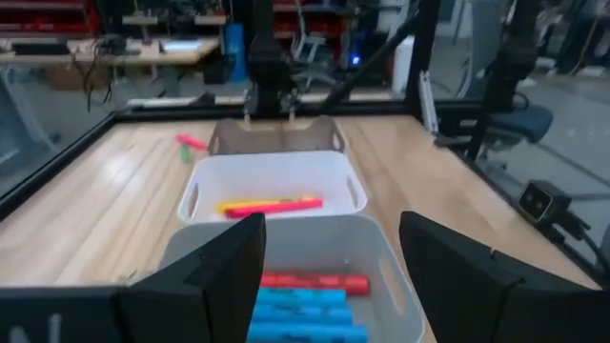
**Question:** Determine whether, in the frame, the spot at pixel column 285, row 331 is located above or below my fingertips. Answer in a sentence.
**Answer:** In the frame, the spot at pixel column 285, row 331 is below the fingertips.

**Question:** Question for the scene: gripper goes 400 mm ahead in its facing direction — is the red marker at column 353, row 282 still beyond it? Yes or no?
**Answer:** no

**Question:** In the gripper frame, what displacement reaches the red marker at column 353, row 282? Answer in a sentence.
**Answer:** The hand-frame displacement from the fingertips to the red marker at column 353, row 282 is 1.4 in right, 6.1 in down and 6.3 in forward.

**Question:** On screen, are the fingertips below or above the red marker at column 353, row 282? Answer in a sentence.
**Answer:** In the frame, the fingertips are above the red marker at column 353, row 282.

